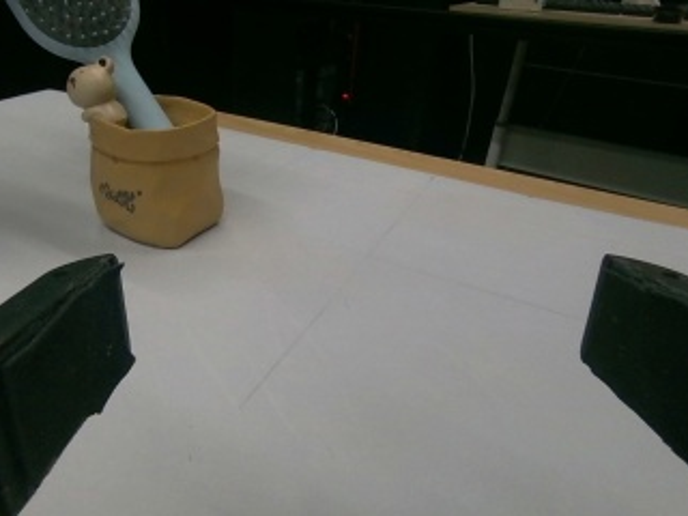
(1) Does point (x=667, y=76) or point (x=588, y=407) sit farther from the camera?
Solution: Point (x=667, y=76).
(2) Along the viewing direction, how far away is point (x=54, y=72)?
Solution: Roughly 119 cm.
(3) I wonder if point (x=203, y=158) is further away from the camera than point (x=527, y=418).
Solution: Yes.
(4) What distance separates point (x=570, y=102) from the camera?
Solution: Roughly 150 cm.
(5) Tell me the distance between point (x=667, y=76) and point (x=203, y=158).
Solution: Roughly 155 cm.
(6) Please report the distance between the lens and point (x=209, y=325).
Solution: Roughly 23 cm.
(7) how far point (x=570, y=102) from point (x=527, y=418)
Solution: Roughly 155 cm.
